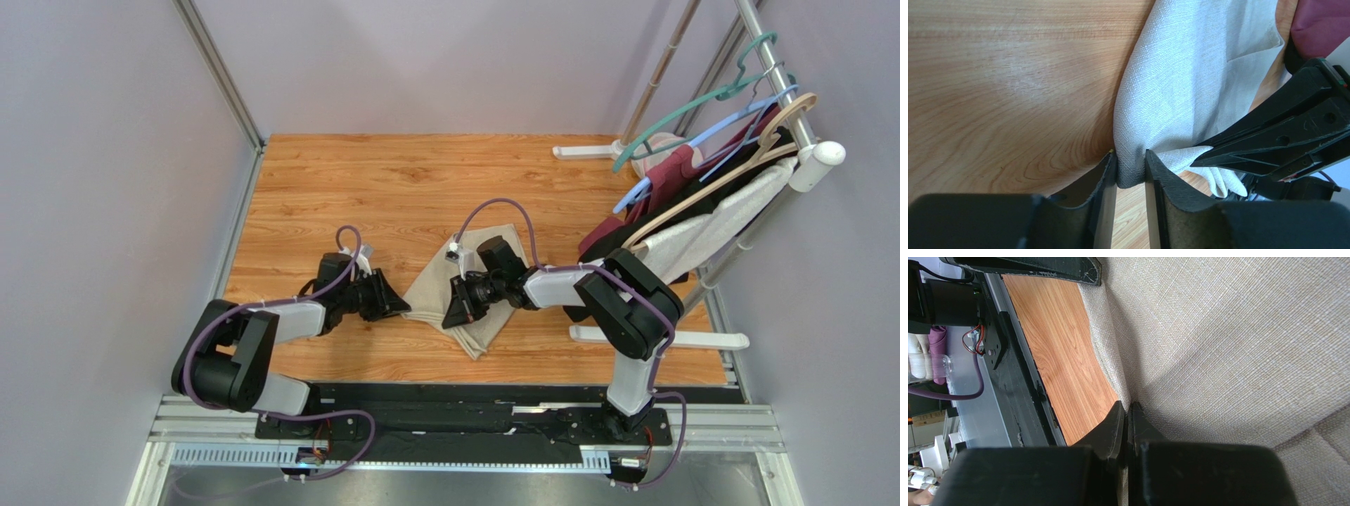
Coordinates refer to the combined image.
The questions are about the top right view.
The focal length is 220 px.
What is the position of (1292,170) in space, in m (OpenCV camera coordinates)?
(0.143, 0.038, 0.197)

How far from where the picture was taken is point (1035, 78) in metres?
0.100

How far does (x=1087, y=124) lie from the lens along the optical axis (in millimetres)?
130

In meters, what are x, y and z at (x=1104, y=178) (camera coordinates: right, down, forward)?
(-0.012, 0.022, 0.094)

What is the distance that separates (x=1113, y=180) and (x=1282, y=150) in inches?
6.23

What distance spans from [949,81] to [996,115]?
0.066 ft

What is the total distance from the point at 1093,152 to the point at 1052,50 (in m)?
0.064

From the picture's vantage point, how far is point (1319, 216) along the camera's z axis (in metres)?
0.032

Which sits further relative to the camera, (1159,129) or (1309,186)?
(1309,186)

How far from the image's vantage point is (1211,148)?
0.206m

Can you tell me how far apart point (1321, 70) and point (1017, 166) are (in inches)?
8.43

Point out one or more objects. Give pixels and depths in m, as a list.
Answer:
- napkin (1199,67): 0.191 m

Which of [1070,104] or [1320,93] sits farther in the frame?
[1320,93]

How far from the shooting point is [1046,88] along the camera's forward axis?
105 mm

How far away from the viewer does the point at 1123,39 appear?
130 millimetres

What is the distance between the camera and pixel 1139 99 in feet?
0.464

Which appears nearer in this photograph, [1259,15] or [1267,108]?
[1267,108]

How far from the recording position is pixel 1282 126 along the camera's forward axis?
6.88 inches
